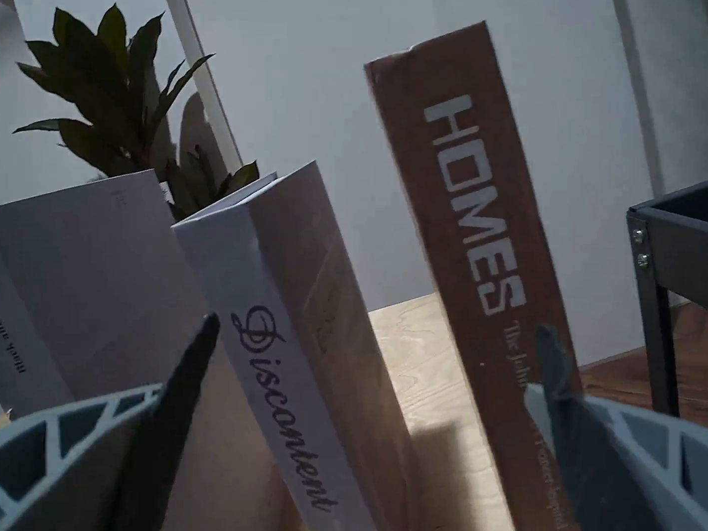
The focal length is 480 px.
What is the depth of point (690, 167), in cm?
167.4
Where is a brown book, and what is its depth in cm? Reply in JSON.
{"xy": [440, 96], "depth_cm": 14.8}
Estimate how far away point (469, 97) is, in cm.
14.8
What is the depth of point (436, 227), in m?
0.161
